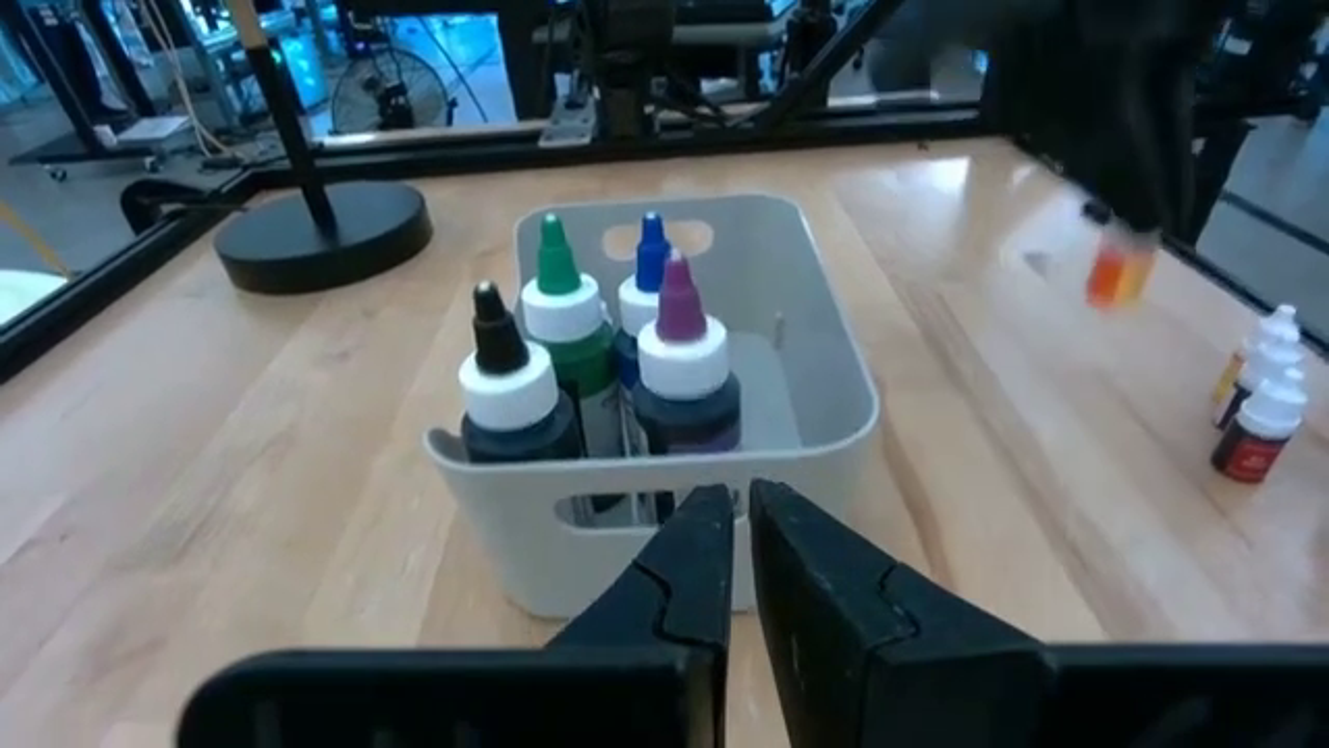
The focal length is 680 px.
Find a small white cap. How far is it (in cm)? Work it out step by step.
Location: (509, 397)
Endpoints: (463, 399), (556, 378)
Apparent span = √((556 − 463)² + (399 − 378)²) = 95 px
Physical span ≈ 2.8 cm
Distance = focal length × physical span / apparent span = 680 × 2.8 / 95 = 20.0 cm
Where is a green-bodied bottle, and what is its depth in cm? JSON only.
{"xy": [570, 329], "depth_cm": 23.8}
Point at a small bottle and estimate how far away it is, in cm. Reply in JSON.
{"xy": [1261, 429], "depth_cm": 26.6}
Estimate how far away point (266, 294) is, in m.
0.480
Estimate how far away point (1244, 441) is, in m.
0.272
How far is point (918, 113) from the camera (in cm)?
68.8
